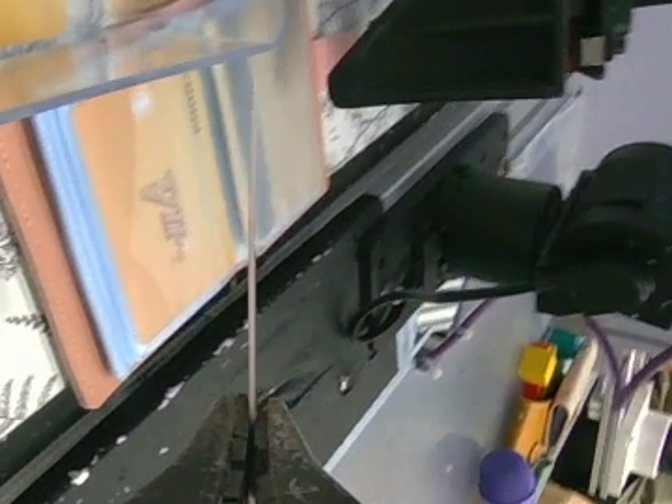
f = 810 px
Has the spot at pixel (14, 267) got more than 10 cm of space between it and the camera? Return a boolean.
True
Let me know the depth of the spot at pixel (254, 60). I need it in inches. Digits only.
11.4
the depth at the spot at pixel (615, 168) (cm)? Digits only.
42.8
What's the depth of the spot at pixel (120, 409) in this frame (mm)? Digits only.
277
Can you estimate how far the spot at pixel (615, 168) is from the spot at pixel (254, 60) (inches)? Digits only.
8.7
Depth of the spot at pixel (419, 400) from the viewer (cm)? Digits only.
53.5
